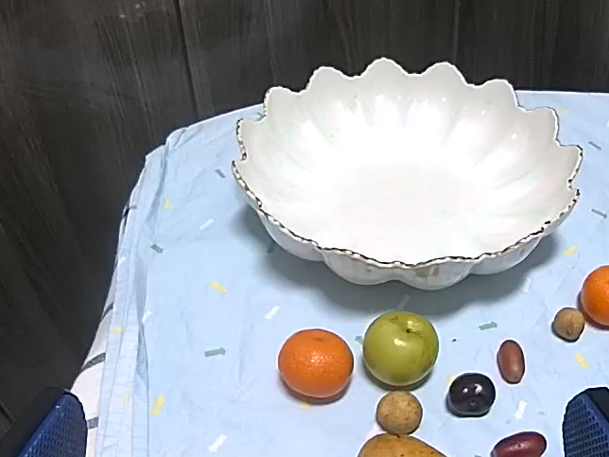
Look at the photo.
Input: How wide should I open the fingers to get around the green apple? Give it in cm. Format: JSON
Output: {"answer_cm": 4.6}
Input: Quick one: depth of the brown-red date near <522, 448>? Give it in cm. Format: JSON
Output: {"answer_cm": 30.8}
